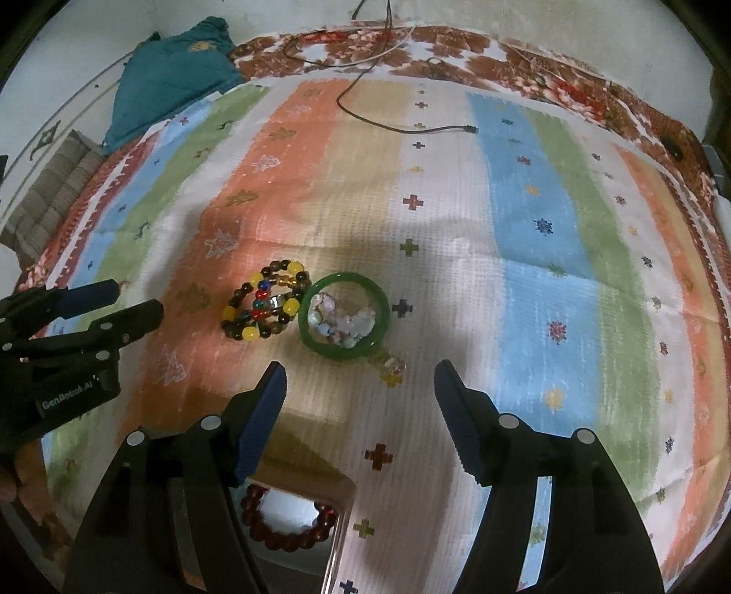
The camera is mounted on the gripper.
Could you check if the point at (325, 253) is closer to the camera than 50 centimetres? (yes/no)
Yes

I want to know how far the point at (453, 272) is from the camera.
22.4 centimetres

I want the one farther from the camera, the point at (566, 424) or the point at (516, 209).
The point at (516, 209)

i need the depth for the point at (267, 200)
27.7 centimetres

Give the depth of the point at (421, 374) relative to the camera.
19.4 centimetres

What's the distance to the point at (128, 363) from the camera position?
19.6 centimetres

